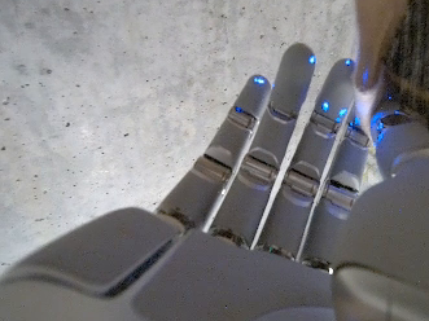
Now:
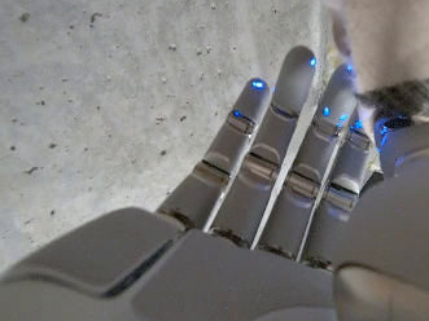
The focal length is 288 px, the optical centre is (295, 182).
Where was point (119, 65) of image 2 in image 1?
[184, 4]
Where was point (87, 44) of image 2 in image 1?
out of view
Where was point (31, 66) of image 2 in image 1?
out of view
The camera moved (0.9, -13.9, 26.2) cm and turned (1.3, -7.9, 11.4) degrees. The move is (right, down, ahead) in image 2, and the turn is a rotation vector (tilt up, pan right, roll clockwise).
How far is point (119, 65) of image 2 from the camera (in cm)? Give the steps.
Match in image 1: (184, 4)
Lens distortion: small, but non-square pixels can throw off triangulation
Depth by eye ≈ 33.3 cm
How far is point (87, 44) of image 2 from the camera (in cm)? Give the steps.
Match in image 1: out of view, so can't triangulate
Depth by eye ≈ 30.0 cm
